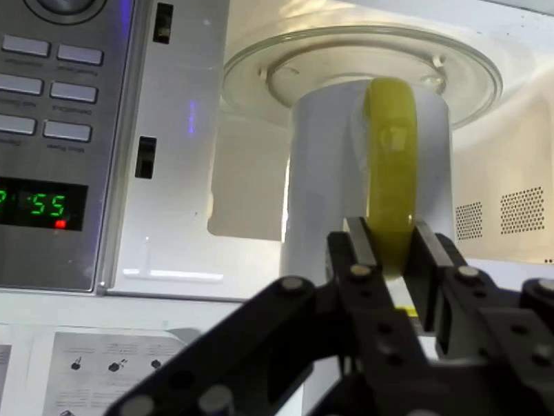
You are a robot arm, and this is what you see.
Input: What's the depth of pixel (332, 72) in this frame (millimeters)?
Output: 430 millimeters
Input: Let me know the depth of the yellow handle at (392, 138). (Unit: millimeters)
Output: 157 millimeters
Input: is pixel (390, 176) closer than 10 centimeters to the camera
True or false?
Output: false
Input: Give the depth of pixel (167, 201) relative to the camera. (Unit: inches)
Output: 11.2 inches
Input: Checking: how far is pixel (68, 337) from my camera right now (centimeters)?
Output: 52.5 centimeters
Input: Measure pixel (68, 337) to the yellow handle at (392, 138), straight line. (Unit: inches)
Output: 18.9 inches
